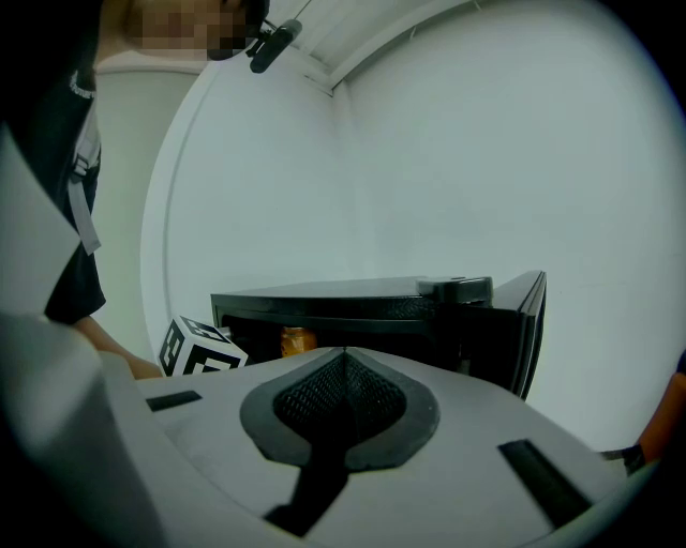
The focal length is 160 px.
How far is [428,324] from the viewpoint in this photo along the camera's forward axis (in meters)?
0.125

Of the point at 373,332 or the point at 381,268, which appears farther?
the point at 381,268

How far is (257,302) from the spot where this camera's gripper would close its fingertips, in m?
0.123

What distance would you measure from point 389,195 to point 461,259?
515mm

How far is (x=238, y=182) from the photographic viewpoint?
2.004 feet

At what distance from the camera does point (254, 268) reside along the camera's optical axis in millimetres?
656

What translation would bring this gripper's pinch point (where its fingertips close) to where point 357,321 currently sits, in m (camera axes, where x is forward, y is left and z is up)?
(0.035, -0.019, 0.007)

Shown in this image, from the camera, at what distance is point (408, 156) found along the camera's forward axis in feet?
2.486

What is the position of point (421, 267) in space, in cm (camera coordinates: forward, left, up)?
(77.9, -39.6, 1.8)

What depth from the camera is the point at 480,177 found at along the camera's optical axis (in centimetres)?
54.2

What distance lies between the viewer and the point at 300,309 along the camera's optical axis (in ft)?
0.522

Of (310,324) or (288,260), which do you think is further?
(288,260)

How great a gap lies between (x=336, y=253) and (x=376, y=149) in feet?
2.358

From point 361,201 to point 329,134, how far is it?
626 mm

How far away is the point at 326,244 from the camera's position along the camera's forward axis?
3.022 feet

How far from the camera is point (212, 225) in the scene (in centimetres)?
54.4

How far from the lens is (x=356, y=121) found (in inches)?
36.98

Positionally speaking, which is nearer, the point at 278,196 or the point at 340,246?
the point at 278,196

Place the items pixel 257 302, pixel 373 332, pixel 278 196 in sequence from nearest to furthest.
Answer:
1. pixel 373 332
2. pixel 257 302
3. pixel 278 196

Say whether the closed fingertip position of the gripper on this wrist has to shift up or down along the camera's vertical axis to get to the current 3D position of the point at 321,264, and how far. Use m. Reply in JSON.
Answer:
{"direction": "up", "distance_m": 0.085}

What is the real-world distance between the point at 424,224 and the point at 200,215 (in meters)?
1.016

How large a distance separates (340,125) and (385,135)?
1.452 ft

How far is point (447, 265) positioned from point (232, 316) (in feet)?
2.709

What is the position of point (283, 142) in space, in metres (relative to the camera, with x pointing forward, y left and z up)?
(0.758, 0.349, 0.738)

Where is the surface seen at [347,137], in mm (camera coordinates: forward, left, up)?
(985, -27, 972)

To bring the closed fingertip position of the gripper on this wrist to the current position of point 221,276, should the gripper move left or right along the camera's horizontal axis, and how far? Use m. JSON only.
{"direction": "left", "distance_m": 0.489}

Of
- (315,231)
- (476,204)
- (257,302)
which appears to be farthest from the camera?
(315,231)
